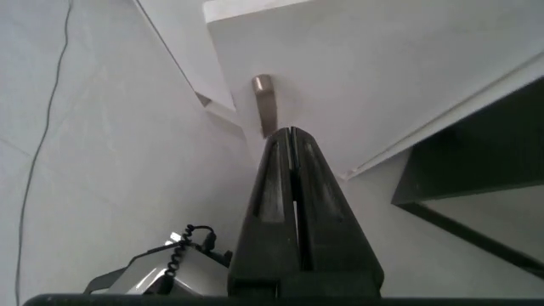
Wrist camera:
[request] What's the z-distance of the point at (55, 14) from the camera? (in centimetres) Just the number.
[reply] 112.9
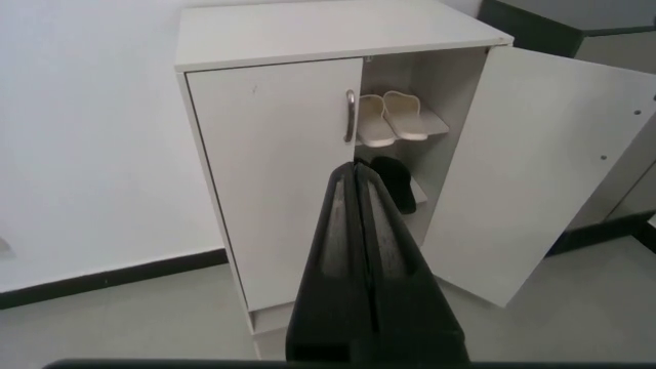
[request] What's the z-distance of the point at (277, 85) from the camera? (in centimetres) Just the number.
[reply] 51.9
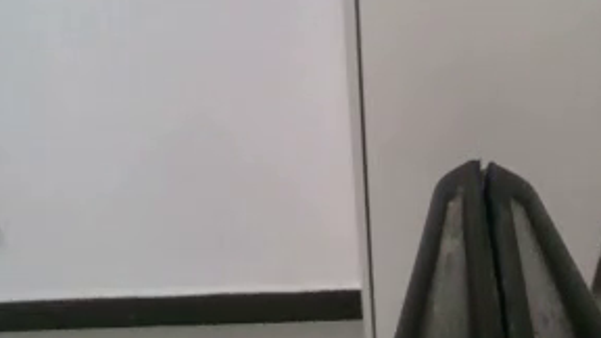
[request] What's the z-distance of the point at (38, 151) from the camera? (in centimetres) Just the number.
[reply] 110.9
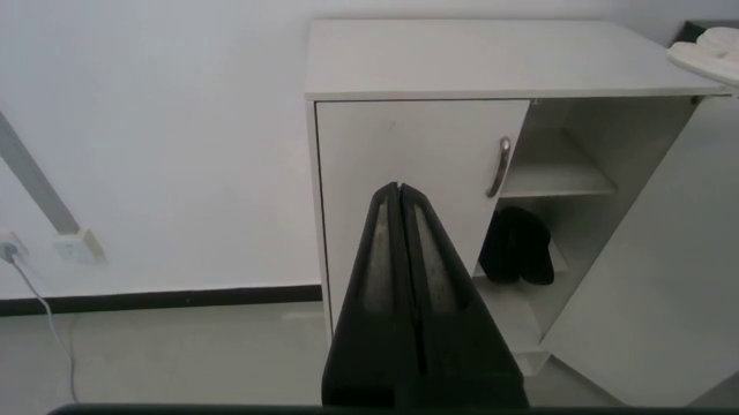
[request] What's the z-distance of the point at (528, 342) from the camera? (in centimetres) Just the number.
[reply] 98.3
